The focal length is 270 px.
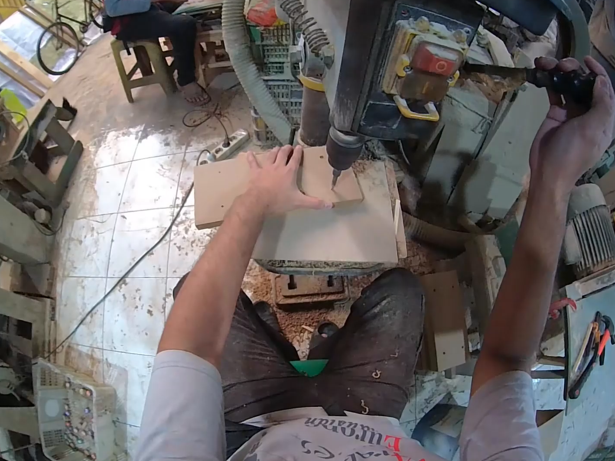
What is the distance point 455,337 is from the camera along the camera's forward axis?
66.3cm

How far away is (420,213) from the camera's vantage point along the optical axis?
42.78 inches

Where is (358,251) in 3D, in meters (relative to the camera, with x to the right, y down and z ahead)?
(0.085, 0.035, 0.441)

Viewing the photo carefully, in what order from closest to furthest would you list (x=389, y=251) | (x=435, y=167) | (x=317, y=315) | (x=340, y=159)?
1. (x=340, y=159)
2. (x=389, y=251)
3. (x=317, y=315)
4. (x=435, y=167)

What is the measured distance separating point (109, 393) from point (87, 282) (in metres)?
0.478

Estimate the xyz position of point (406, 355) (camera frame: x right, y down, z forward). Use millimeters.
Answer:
(200, 244, 464)

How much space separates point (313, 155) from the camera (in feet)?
1.596

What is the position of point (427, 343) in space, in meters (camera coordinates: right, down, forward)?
(0.360, 0.328, 0.683)

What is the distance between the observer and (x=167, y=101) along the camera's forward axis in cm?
125.1

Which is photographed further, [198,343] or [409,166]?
[409,166]

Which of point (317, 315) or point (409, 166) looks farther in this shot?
point (409, 166)

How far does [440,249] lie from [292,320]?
61.3 centimetres

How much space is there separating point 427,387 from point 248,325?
76.1cm

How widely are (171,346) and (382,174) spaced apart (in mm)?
463

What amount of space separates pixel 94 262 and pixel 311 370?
0.989 meters

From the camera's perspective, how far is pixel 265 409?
0.387m

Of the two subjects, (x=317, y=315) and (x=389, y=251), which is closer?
(x=389, y=251)

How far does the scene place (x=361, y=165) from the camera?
1.676 feet

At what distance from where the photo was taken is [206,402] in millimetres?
202

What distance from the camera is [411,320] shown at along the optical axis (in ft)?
1.665

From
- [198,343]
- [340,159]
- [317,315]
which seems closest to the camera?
[198,343]

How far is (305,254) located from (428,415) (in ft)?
2.796

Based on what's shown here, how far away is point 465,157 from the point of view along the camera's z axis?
92.4 centimetres
